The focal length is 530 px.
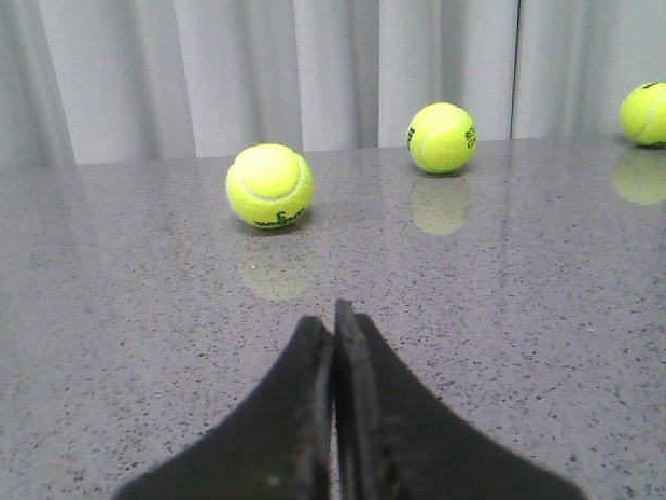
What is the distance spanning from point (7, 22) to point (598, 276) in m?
0.713

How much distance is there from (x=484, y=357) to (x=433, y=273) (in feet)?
0.305

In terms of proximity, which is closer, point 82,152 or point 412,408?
point 412,408

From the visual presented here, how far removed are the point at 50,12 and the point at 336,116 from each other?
0.358 m

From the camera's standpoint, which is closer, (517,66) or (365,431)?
(365,431)

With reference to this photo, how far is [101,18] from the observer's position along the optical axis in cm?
62.5

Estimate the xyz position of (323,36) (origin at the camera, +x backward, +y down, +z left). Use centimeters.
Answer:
(-61.6, -25.2, 1.1)

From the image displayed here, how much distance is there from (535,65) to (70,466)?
0.605 metres

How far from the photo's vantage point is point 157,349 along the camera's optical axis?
291 millimetres

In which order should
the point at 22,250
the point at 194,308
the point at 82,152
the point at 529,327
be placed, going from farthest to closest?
the point at 82,152 > the point at 22,250 > the point at 194,308 > the point at 529,327

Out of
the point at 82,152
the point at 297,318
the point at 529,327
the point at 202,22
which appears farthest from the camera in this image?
the point at 82,152

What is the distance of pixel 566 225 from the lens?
0.396 m

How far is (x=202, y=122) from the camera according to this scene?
2.180ft

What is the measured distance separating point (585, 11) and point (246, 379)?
588 mm

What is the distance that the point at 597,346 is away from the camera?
26.1cm

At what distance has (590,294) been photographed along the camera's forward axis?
30.5cm

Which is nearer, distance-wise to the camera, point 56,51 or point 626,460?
point 626,460

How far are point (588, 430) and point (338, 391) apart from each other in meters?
0.150

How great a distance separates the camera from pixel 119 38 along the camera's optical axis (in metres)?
0.638

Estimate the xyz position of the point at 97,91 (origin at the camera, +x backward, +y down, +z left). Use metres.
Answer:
(-0.660, -0.200, 0.295)

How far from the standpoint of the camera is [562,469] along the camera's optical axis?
7.80 inches

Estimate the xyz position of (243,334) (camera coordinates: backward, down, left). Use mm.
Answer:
(-297, 47, 50)

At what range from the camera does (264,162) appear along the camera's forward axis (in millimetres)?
409
